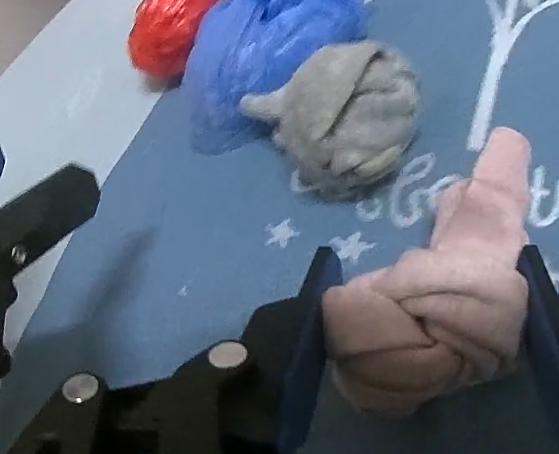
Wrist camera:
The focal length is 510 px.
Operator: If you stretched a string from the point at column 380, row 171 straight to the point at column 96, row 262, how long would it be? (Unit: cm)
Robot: The distance is about 13.1 centimeters.
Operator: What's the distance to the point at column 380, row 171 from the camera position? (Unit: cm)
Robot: Looks like 15.5 centimeters.
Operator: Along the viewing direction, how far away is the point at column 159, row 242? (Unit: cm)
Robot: It's 20.1 centimeters away.
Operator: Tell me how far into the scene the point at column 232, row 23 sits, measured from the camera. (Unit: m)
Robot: Somewhere near 0.195 meters.
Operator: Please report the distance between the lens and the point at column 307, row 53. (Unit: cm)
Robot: Maybe 19.3 centimeters.
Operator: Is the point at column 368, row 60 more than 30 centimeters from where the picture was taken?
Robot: no
